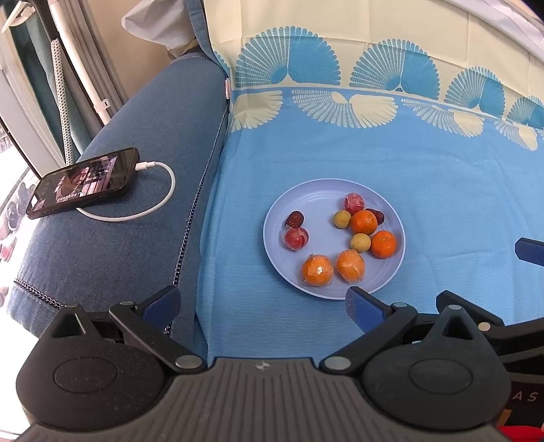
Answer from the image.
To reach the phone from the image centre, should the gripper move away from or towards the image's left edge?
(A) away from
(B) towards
(B) towards
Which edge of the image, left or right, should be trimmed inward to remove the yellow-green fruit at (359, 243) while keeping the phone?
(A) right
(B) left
(A) right
